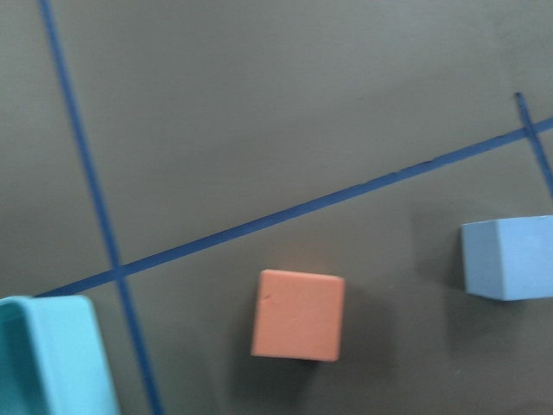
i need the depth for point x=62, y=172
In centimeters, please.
36.9
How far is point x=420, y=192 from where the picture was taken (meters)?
0.370
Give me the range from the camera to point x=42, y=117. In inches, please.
14.7
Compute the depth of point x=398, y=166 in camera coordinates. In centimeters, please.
37.2
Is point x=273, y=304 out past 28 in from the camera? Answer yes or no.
no
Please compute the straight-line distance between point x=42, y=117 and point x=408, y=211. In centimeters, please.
35.0
